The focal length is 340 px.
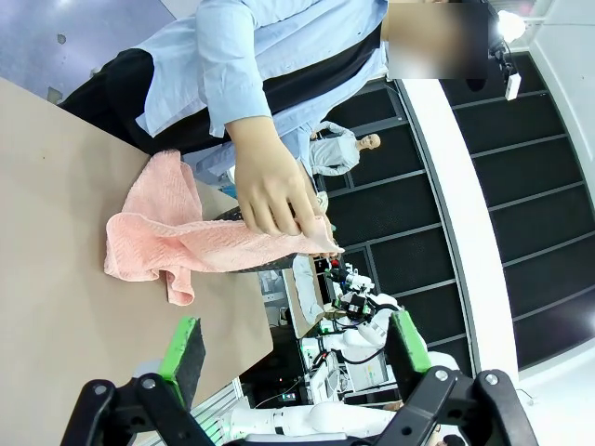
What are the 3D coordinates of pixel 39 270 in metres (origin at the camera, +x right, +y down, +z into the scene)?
(-0.366, 0.060, 0.379)

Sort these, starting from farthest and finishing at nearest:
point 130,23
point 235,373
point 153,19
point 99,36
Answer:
point 153,19 > point 130,23 > point 99,36 > point 235,373

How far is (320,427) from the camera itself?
918 mm

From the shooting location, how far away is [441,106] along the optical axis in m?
4.552

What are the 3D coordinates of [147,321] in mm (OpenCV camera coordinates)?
(-290, 182, 595)

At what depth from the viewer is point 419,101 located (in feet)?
15.246

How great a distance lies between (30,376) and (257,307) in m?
0.901

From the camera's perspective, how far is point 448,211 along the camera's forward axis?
4426mm

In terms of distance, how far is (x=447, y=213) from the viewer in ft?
14.552

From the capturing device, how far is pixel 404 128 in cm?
488.8

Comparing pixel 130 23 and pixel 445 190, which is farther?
pixel 445 190

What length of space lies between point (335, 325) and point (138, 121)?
2545 millimetres

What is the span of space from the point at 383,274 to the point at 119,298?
456.7 centimetres

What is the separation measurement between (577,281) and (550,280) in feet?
1.730

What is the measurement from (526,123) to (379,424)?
510.3cm

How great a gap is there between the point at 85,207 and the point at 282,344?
1885mm

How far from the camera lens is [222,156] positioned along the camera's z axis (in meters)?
0.907

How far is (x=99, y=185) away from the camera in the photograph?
55.0cm

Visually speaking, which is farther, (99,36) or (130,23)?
(130,23)

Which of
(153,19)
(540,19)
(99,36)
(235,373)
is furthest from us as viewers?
(540,19)

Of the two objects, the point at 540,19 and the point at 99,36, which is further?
the point at 540,19

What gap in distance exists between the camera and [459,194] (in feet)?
14.402

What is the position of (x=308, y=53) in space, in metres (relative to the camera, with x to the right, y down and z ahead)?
(0.024, -0.361, 0.631)
